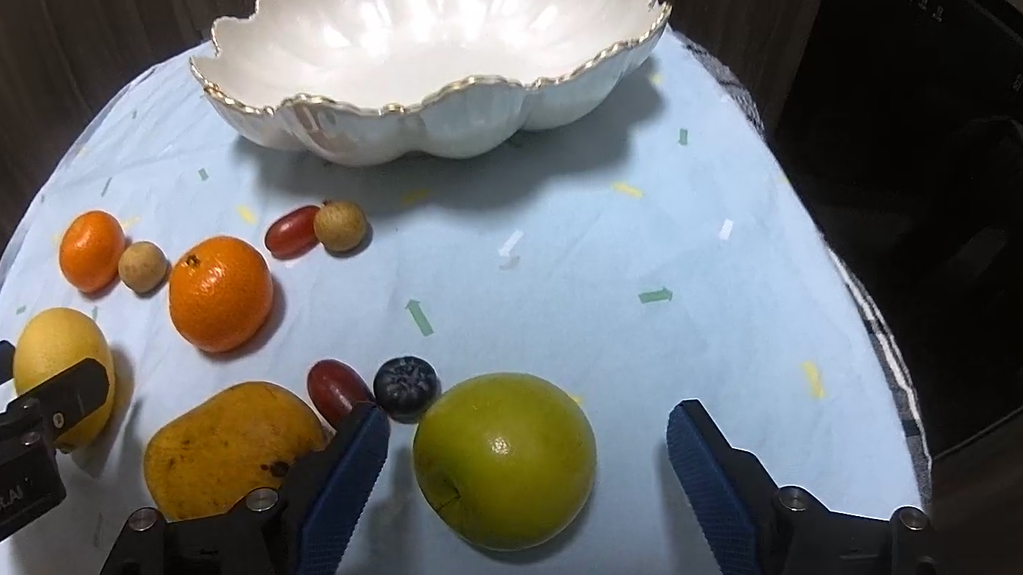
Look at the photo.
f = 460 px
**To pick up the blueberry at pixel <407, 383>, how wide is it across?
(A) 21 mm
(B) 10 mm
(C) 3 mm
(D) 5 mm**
A

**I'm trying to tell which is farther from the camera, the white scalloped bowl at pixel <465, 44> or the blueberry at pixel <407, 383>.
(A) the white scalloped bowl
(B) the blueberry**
A

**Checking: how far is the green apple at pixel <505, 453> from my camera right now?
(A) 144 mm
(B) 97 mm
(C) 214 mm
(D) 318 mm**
B

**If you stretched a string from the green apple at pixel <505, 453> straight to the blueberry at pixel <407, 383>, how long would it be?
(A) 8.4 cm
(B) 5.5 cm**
B

